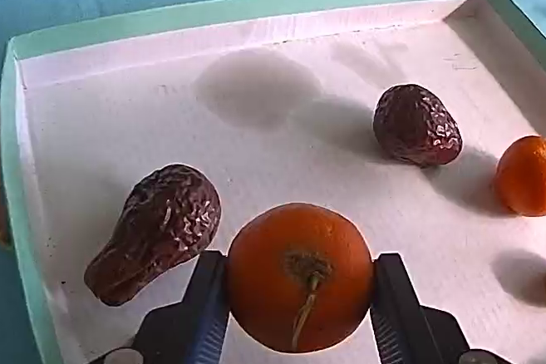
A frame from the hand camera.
[request] How wide does the hand have to open to take the wrinkled brown date at (167, 226), in mm? Return JSON.
[reply] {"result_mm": 28}
[request] Measure the wrinkled brown date at (167, 226) to the tray at (254, 91), straight line. In mm, please. Return JSON.
[reply] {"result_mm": 98}
